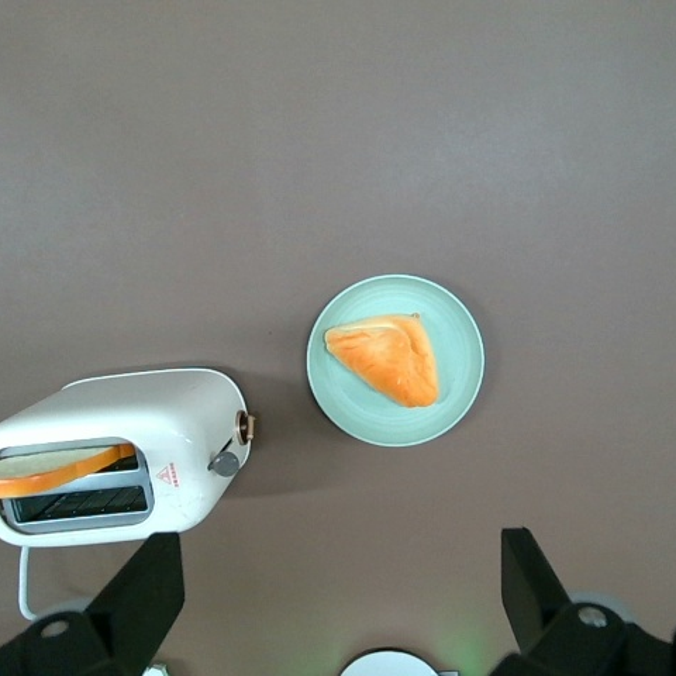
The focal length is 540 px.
> How far away is the button seen at (223, 462) from the hand's fingertips?
Approx. 383 millimeters.
> Left or right: where is the triangular pastry seen at (389, 361) relative to the jaws?
Right.
> Would you say the cream-white toaster seen at (106, 424) is left or right of the gripper?
Left.
> What is the depth gap between the gripper fingertips and the triangular pastry seen at (389, 361), along the approach direction only?
Approx. 435 millimeters.
